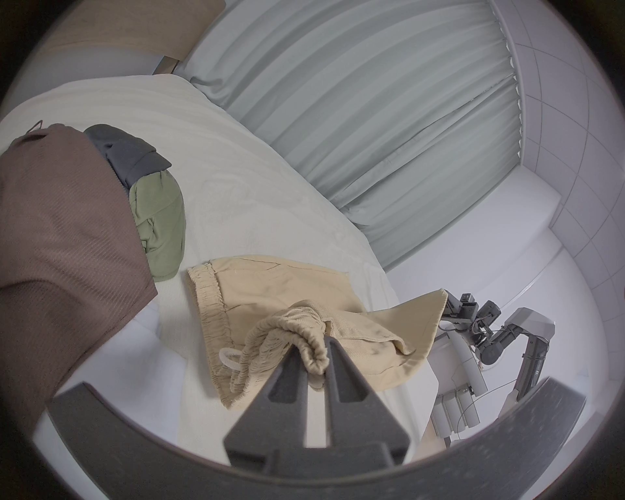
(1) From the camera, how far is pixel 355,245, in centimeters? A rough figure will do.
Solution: Around 105 centimeters
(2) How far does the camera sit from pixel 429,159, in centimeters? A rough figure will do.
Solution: Around 114 centimeters
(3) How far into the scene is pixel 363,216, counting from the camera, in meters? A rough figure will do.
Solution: Around 1.49 meters
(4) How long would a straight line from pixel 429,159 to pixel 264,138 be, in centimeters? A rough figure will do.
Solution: Around 130 centimeters
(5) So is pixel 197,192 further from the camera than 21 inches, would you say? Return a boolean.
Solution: False
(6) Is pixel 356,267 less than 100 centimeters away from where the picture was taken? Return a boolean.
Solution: True
